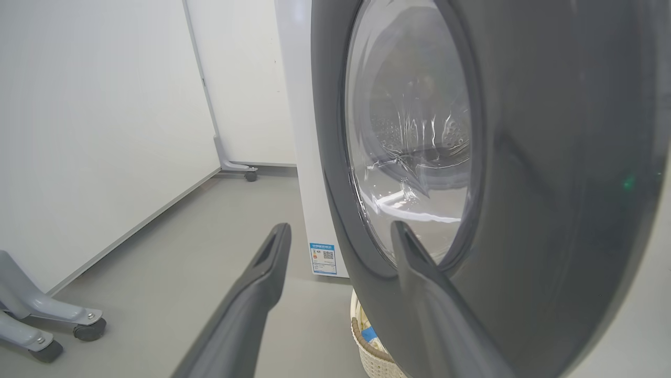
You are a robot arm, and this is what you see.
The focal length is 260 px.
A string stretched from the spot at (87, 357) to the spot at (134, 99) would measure 77.7 cm.
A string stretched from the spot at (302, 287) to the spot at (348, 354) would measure 21.7 cm.
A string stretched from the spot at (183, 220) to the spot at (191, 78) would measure 60.4 cm.
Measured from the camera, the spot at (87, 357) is 54.8 cm away.
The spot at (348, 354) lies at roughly 53.7 cm from the camera.
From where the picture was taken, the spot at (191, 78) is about 108.1 cm away.
